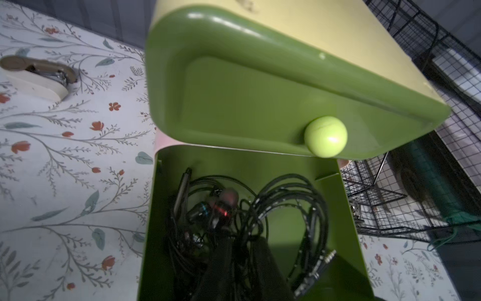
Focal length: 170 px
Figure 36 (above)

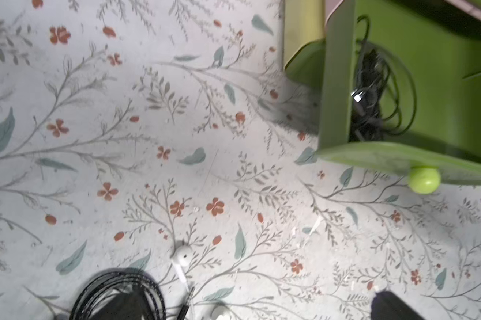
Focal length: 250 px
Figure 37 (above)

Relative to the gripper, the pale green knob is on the right.
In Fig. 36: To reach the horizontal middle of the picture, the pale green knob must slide left.
